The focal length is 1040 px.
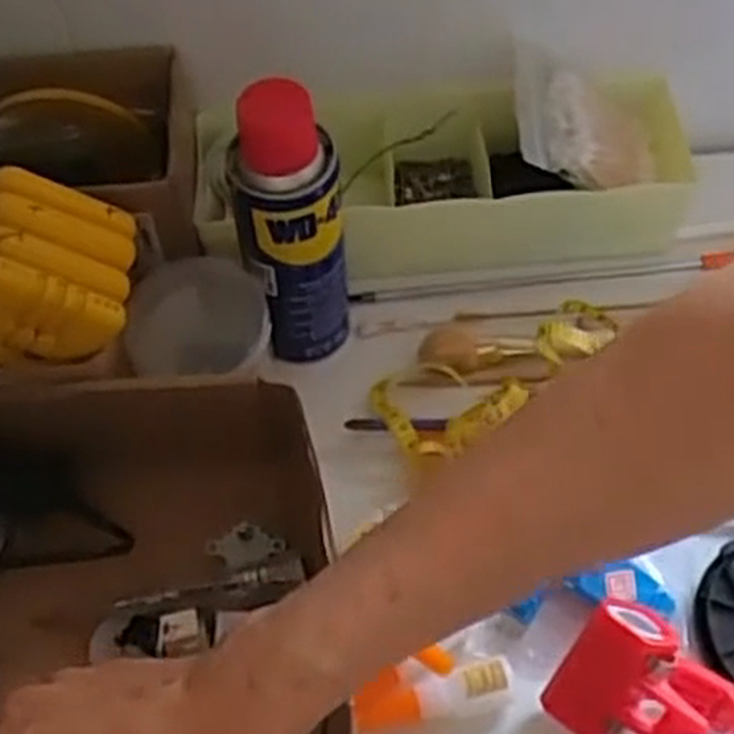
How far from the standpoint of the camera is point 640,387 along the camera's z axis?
32.2 cm

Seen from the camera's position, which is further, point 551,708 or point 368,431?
point 368,431

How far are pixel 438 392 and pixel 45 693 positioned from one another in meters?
0.269

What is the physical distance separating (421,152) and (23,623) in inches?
13.57

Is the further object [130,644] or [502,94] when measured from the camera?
[502,94]

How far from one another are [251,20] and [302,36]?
0.030 metres

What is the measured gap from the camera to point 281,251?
481mm

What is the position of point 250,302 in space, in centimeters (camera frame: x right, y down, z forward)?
(-6.1, -3.3, 53.8)

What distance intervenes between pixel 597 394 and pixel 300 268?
0.208 m

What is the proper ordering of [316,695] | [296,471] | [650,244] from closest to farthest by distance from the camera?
[316,695]
[296,471]
[650,244]

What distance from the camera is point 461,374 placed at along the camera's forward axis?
560mm

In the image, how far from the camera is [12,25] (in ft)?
1.737

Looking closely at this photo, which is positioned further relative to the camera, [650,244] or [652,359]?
[650,244]

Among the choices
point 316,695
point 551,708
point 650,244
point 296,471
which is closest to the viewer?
point 316,695

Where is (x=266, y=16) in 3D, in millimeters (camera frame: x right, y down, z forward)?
(-53, -183, 536)

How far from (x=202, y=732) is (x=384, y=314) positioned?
30.1 cm

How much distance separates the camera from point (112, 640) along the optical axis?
0.483m

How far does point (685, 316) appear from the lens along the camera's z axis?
12.81 inches

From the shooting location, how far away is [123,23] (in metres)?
0.530

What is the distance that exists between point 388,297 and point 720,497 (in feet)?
0.936

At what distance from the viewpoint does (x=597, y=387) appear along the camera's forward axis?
0.328 meters

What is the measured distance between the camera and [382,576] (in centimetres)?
32.2

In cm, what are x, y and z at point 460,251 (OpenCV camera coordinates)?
(5.2, -6.5, 57.9)
